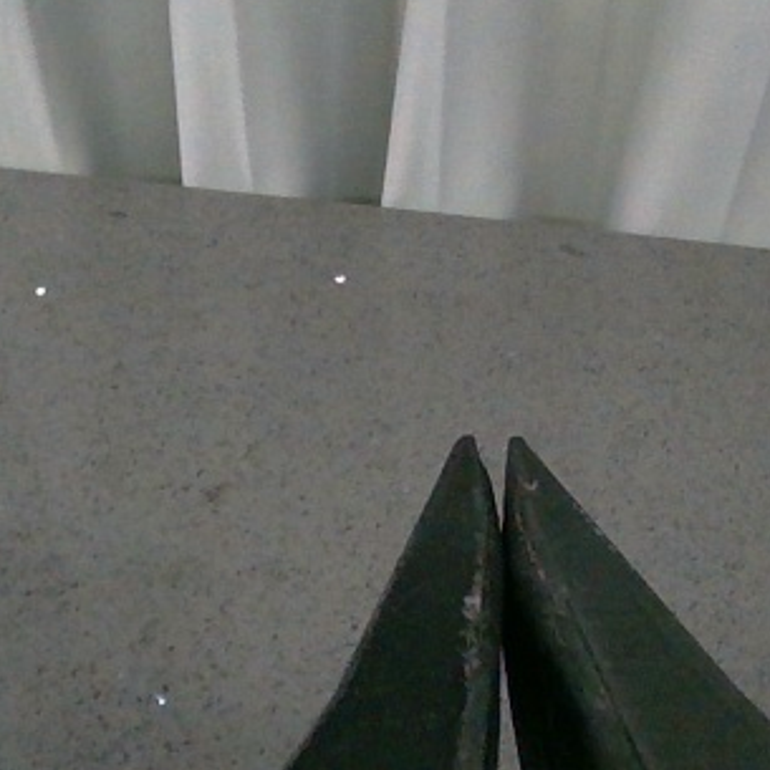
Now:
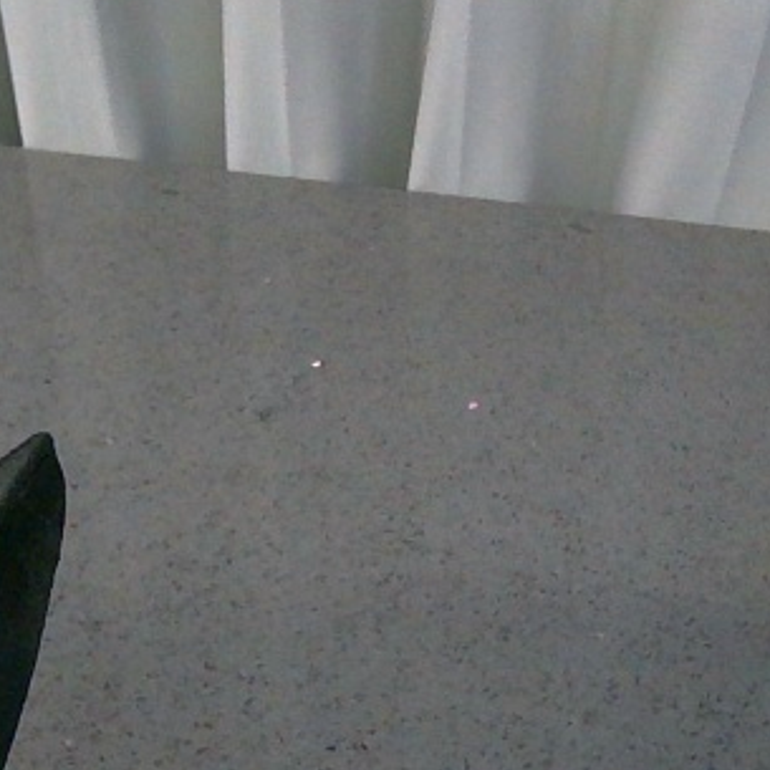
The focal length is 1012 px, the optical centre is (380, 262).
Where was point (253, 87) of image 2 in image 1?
[207, 97]
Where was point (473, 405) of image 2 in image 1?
hidden
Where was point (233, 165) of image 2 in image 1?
[189, 180]
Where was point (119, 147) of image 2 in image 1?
[63, 161]
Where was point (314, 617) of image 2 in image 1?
[261, 764]
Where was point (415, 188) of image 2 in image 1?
[389, 204]
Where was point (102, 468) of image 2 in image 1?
[23, 569]
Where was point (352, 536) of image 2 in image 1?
[308, 653]
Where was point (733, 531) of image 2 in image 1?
[747, 635]
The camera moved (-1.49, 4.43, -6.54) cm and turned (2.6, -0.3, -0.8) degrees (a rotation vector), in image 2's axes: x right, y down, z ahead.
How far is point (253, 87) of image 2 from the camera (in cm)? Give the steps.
Match in image 1: (207, 97)
Lens distortion: small
Without the rotation = (207, 97) rotated by (-2.6, 0.3, 0.8) degrees = (216, 142)
Disparity in y = 142 - 87 = 55 px
Pixels from centre = 142 - 262 = -120 px
Depth = (focal length · move down - pixels from centre · move ahead) / disparity = (1012 · 4.43 - (-120) · (-6.54)) / 55 = (4483.16 - 784.8) / 55 = 3698.36 / 55 = 67.2 cm
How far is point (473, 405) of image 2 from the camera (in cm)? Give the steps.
Match in image 1: hidden, so can't triangulate
Estimated depth ≈ 51.2 cm
